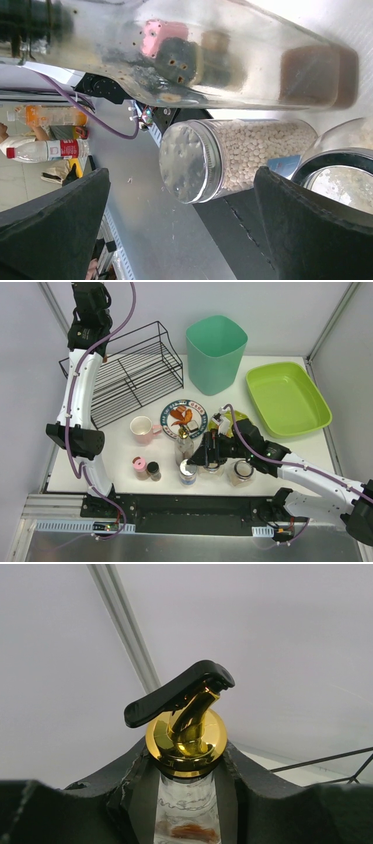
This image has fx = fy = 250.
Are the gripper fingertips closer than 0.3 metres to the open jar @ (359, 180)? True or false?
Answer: true
